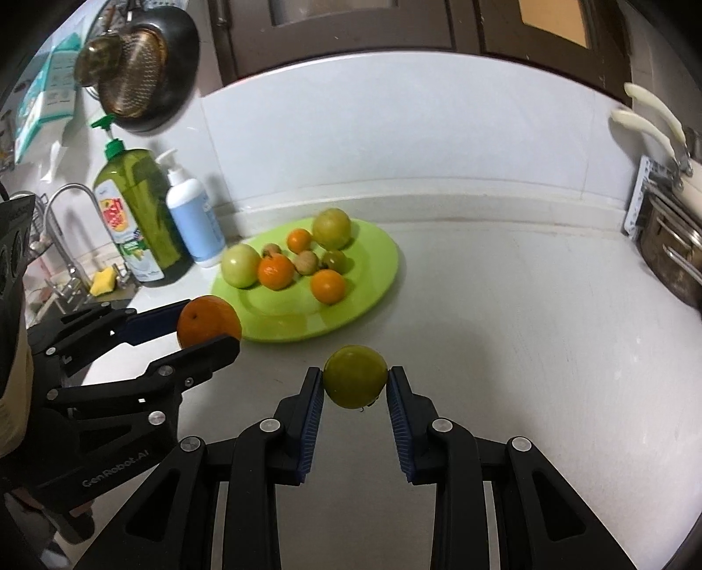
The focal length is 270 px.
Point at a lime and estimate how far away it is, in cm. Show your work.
Pixel: (354, 376)
Edges: (338, 405), (369, 348)
Size in the image = √((369 − 338)² + (405 − 348)²) = 65 px
Real size ≈ 2.9 cm
Depth = focal length × real size / size in the image = 270 × 2.9 / 65 = 12.0 cm
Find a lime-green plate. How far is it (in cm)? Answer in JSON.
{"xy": [286, 315], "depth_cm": 26.3}
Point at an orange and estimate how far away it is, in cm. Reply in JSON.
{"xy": [208, 317], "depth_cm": 13.3}
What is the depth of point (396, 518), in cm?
12.8
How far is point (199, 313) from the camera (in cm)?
13.4
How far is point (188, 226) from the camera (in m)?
0.311
